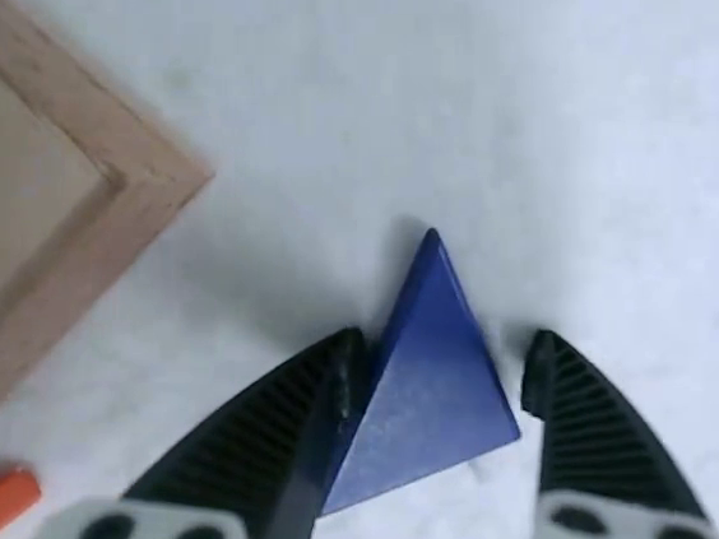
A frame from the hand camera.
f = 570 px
How far into the scene is the spot at pixel 110,287, counting from the camera? (Unit: centimetres) Number only. 11.6
How far into the scene is the spot at pixel 14,357, counting from the camera? (Unit: centimetres) Number only. 11.3
How far into the scene is the spot at pixel 393,91, counting from the camera? (Unit: centimetres) Number only. 10.4
